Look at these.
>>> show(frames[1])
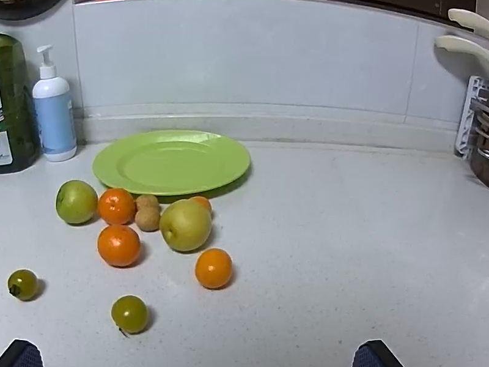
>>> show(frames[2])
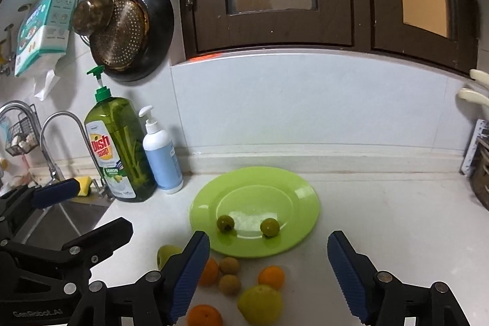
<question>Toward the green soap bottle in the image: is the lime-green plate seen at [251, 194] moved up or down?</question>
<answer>Up</answer>
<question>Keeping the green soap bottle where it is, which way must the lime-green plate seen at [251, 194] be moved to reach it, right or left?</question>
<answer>Left</answer>
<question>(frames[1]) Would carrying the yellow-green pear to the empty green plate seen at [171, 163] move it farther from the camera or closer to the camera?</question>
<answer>Farther</answer>
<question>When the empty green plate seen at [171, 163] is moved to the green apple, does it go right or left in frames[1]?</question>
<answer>Left</answer>
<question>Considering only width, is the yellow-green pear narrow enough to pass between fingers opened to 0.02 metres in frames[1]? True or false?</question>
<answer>False</answer>
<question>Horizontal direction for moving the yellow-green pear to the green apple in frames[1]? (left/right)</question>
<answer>Left</answer>
